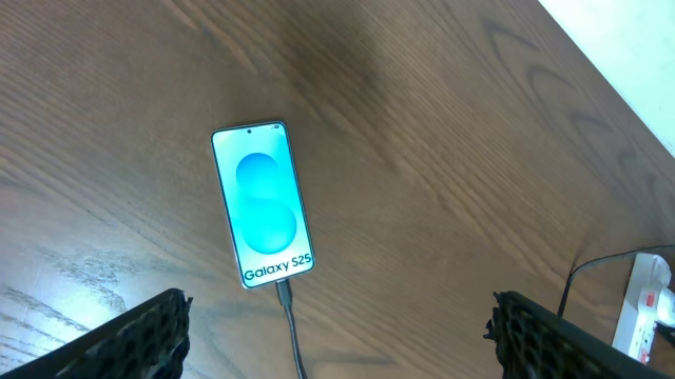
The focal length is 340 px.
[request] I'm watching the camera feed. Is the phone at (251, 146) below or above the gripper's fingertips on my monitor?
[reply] above
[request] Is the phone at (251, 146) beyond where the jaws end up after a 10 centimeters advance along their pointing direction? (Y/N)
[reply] Y
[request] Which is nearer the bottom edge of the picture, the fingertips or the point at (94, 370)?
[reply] the point at (94, 370)
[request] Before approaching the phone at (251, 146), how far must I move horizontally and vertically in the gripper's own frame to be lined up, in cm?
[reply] left by 8.0, then down by 2.9
